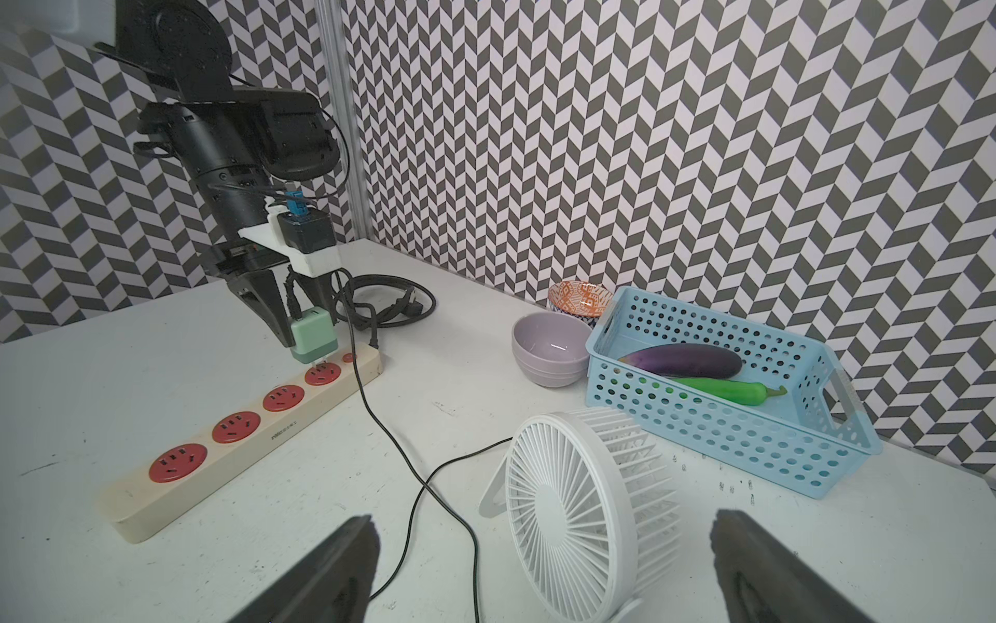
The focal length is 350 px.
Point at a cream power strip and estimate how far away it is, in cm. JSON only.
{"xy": [286, 432], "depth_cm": 35.8}
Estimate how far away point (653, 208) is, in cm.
50.8
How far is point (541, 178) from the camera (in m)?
0.580
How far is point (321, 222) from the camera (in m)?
0.302
